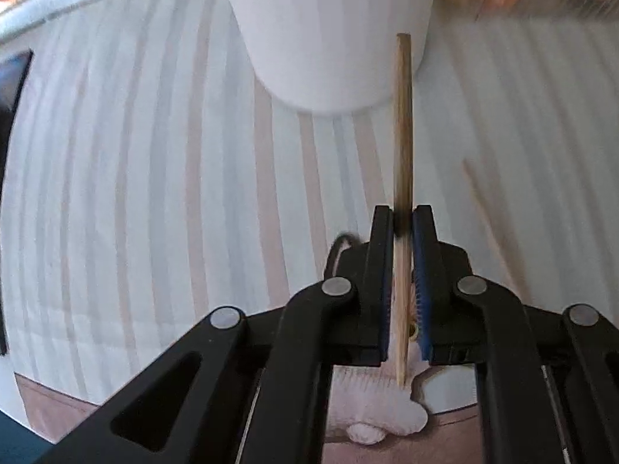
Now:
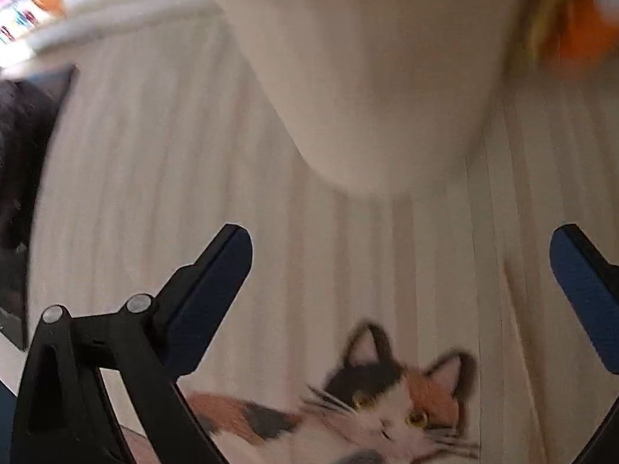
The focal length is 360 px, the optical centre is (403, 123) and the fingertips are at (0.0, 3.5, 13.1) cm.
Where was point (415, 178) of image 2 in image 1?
[371, 90]
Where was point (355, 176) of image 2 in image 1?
[315, 91]
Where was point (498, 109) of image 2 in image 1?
[438, 32]
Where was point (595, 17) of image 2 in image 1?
out of view
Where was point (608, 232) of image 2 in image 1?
[557, 135]
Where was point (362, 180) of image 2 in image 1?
[322, 95]
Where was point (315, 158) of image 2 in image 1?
[277, 82]
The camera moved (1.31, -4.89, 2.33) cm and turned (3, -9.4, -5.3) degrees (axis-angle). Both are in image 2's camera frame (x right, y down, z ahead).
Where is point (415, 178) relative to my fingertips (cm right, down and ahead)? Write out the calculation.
In image 1: (371, 90)
Lens distortion: small
Corrected for the turn = (371, 90) rotated by (-3, 9.4, 5.3) degrees = (432, 109)
Shift in y = 109 - 178 = -69 px
Pixels from centre = 109 - 123 = -14 px
Depth = (focal length × move down - pixels from centre × move ahead) / shift = (360 × (-4.89) - (-14) × 2.33) / (-69) = (-1760.4 - (-32.62)) / (-69) = -1727.78 / (-69) = 25.0 cm
Right of the camera = (x - centre x) × depth / focal length = (415 - 403) × 25.0 / 360 = 0.8 cm
Down from the camera = (y - centre y) × depth / focal length = (178 - 123) × 25.0 / 360 = 3.8 cm
From the fingertips = (right, down, depth) - fingertips = (0.8, 3.8, 25.0) - (0.0, 3.5, 13.1) = (0.8, 0.3, 11.9) cm
Between the fingers? no
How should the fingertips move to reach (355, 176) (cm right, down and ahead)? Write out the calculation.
In image 1: (315, 91)
Lens distortion: small
Corrected for the turn = (315, 91) rotated by (-3, 9.4, 5.3) degrees = (378, 105)
Shift in y = 105 - 176 = -71 px
Pixels from centre = 105 - 123 = -18 px
Depth = (focal length × move down - pixels from centre × move ahead) / shift = (360 × (-4.89) - (-18) × 2.33) / (-71) = (-1760.4 - (-41.94)) / (-71) = -1718.46 / (-71) = 24.2 cm
Right of the camera = (x - centre x) × depth / focal length = (355 - 403) × 24.2 / 360 = -3.2 cm
Down from the camera = (y - centre y) × depth / focal length = (176 - 123) × 24.2 / 360 = 3.6 cm
From the fingertips = (right, down, depth) - fingertips = (-3.2, 3.6, 24.2) - (0.0, 3.5, 13.1) = (-3.2, 0.1, 11.1) cm
Between the fingers? no
